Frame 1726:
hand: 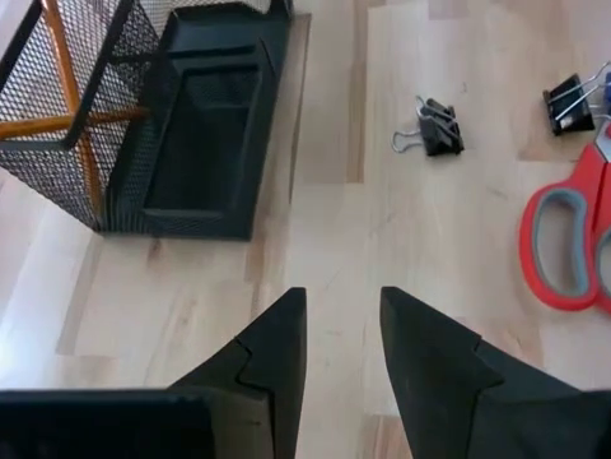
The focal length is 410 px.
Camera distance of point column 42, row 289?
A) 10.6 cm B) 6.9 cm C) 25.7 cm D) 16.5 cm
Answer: C)
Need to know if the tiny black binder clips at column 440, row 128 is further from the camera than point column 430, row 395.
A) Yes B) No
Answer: A)
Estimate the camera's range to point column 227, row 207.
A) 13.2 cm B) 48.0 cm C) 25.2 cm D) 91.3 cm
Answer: C)
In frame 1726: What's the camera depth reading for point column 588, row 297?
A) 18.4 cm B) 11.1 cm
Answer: A)
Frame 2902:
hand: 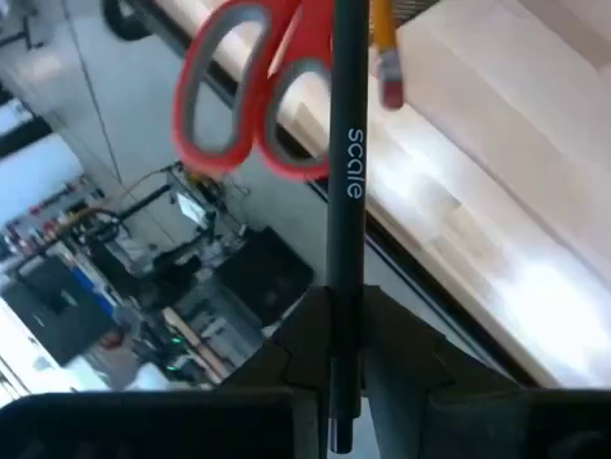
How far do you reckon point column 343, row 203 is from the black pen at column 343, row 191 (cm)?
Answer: 0.3 cm
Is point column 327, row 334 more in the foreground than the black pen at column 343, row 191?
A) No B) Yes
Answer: B)
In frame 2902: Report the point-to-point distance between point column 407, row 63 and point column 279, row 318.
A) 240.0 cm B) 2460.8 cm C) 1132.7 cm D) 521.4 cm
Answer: A)
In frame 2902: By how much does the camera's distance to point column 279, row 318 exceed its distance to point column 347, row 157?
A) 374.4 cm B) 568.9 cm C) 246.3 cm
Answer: C)
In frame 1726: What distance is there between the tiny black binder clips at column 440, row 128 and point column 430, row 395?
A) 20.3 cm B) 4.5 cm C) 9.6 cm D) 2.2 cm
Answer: A)
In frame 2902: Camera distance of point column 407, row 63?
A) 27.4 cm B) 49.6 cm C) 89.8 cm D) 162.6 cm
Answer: A)
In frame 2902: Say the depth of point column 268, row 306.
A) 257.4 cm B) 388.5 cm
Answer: A)
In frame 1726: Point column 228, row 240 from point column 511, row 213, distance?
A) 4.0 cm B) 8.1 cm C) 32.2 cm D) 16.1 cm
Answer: D)
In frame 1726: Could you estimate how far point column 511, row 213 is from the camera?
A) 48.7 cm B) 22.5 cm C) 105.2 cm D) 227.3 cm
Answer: B)
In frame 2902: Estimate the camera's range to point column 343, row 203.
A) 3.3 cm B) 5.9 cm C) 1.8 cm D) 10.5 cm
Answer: D)
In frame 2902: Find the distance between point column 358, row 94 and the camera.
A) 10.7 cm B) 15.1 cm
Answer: A)
